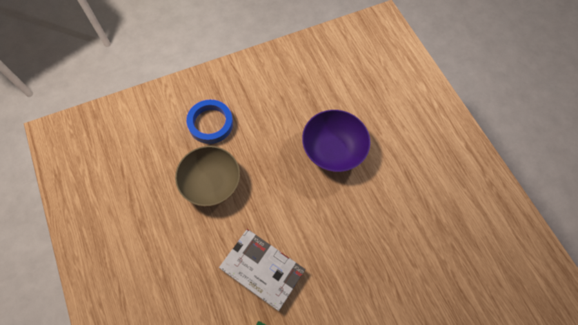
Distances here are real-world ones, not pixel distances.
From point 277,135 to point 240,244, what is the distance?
272 millimetres

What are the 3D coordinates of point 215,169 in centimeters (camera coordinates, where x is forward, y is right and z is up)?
(90.6, -16.6, -1.7)

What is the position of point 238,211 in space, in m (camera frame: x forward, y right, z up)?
(0.875, -0.110, -0.107)

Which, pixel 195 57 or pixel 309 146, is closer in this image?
pixel 309 146

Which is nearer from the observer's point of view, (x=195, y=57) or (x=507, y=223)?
(x=507, y=223)

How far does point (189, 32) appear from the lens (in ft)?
5.994

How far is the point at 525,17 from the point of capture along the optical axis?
1942 millimetres

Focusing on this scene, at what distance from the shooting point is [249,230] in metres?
0.839

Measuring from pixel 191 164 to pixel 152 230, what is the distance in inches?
6.46

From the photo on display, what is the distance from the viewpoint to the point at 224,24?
1.851m

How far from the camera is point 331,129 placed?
3.121ft

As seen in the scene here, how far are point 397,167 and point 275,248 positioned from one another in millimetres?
342

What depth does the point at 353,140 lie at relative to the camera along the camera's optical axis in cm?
93.9

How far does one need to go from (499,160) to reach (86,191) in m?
0.945

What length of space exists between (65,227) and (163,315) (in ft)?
0.930

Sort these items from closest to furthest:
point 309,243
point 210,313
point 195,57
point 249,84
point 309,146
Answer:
point 210,313
point 309,243
point 309,146
point 249,84
point 195,57

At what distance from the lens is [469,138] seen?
967mm

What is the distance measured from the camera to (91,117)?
3.111 ft

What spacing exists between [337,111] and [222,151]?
27.7cm

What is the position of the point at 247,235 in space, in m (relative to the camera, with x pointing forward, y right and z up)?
(0.835, -0.086, -0.151)

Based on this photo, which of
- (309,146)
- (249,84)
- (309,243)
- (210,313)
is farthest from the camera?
(249,84)

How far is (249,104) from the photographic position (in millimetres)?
978

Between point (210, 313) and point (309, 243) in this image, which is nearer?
point (210, 313)
